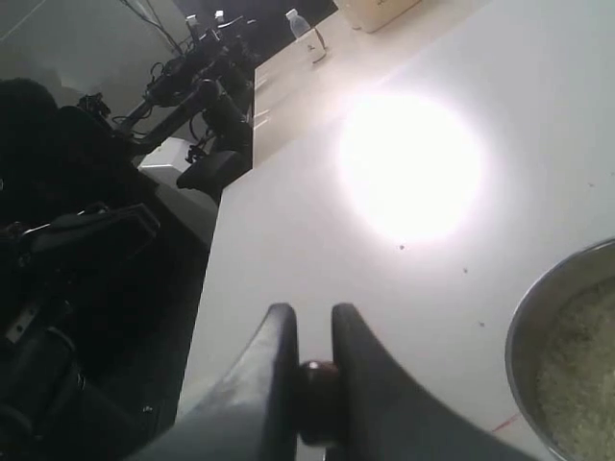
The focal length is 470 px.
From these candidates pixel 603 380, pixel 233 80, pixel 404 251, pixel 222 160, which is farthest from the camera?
pixel 233 80

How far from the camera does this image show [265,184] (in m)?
0.987

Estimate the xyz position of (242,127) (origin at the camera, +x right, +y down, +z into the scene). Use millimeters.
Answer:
(-232, -301, 1727)

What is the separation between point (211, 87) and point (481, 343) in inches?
58.87

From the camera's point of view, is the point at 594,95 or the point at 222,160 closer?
the point at 594,95

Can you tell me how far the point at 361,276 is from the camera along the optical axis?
0.508 metres

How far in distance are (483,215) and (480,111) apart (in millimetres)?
229

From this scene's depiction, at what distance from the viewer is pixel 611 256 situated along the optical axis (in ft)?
0.885

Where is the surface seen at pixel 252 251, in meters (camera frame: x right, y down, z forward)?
(-0.086, 0.066, 0.754)

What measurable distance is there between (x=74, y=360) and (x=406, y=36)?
1.118 meters

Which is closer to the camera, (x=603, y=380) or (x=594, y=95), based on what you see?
(x=603, y=380)

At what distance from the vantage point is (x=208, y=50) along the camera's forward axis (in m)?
1.668

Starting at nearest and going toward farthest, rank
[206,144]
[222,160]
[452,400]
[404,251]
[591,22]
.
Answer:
1. [452,400]
2. [404,251]
3. [591,22]
4. [222,160]
5. [206,144]

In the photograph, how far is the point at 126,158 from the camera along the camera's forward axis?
1.770 metres

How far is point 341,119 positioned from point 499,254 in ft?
2.105

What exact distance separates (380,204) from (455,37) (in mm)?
525

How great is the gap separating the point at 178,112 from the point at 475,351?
156.6cm

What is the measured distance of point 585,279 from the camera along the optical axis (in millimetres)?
274

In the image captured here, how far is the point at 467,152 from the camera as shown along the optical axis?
0.575 meters

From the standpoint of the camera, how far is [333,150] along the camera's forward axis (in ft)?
2.886

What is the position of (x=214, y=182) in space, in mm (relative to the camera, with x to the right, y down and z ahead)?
(-245, -72, 1270)

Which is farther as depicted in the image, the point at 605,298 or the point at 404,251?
the point at 404,251

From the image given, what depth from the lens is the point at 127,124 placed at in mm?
1781
